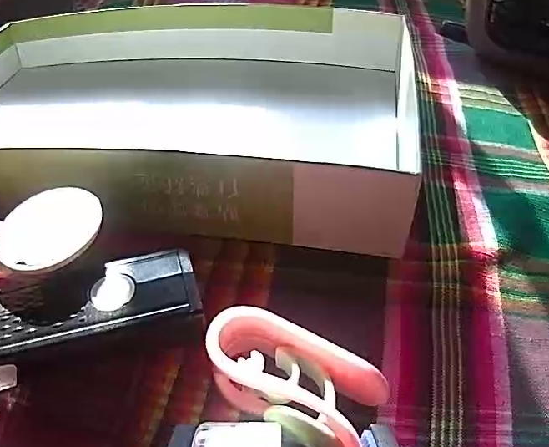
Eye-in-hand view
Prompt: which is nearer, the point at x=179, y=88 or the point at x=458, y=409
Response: The point at x=458, y=409 is closest.

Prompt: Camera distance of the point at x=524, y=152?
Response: The camera is 22.3 cm from the point at x=524, y=152.

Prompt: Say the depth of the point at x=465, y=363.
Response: Its depth is about 14.0 cm.

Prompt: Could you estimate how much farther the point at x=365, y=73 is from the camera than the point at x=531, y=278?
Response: By about 10.5 cm.

